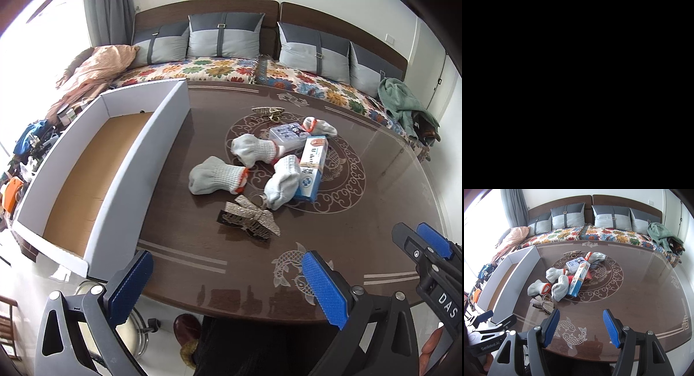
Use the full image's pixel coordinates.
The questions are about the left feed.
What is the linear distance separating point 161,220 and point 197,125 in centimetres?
27.2

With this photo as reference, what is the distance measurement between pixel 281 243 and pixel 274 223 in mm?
45

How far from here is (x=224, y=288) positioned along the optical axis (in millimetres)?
240

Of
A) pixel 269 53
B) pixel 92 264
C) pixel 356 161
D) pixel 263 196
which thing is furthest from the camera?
pixel 269 53

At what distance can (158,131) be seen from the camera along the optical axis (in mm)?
304

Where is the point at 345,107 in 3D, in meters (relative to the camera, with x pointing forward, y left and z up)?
(0.738, -0.682, 0.531)

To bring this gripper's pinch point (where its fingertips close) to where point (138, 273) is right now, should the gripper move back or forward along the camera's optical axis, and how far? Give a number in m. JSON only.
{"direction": "back", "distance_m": 0.040}

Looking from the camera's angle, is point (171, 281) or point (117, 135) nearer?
point (171, 281)

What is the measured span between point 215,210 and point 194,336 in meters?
0.559

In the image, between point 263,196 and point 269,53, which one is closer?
point 263,196

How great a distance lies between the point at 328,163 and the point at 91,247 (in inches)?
18.74

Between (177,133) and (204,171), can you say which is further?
(177,133)

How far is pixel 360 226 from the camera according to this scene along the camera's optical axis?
28.6cm

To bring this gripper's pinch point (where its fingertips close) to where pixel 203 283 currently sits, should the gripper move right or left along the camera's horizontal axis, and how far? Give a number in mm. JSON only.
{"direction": "left", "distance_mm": 34}

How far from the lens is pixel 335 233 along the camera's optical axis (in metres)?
0.280

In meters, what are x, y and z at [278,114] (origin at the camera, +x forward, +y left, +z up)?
(0.428, -0.143, 0.237)

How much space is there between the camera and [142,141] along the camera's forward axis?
0.834 ft

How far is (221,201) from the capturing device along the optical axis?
0.315 m

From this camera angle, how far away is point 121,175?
0.217 meters

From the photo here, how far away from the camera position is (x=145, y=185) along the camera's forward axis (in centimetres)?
28.9

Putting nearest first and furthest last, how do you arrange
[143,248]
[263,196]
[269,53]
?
[143,248]
[263,196]
[269,53]

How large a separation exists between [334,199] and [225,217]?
23.2cm

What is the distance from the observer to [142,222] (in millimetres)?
288

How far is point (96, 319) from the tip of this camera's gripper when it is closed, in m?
0.101

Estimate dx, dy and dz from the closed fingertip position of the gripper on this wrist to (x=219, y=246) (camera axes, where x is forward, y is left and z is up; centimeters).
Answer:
(14.4, 1.1, -3.6)

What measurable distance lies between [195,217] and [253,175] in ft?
0.454

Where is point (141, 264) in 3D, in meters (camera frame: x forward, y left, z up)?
(0.095, 0.052, -0.038)
